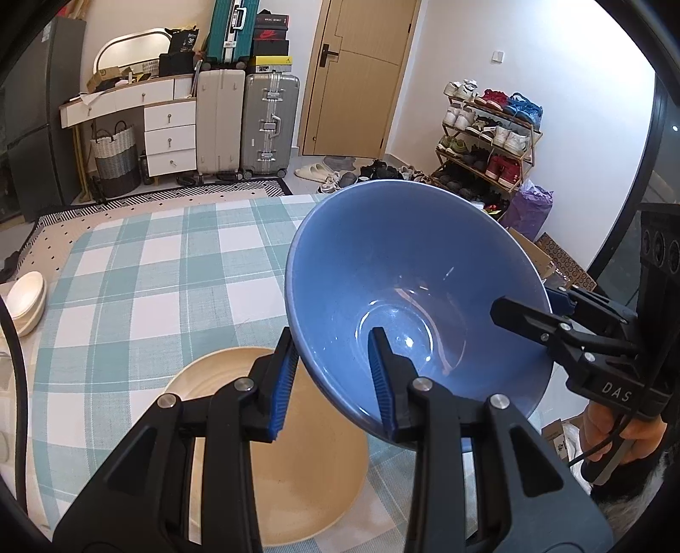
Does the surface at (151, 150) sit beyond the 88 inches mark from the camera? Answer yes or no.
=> no
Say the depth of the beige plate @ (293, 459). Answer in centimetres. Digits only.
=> 24.3
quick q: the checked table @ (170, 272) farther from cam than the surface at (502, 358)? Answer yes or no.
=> yes
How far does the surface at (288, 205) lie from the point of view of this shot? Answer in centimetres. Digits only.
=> 68.3
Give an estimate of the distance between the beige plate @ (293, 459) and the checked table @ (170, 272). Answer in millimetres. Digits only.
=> 386
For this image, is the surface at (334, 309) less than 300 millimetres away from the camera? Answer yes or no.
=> yes
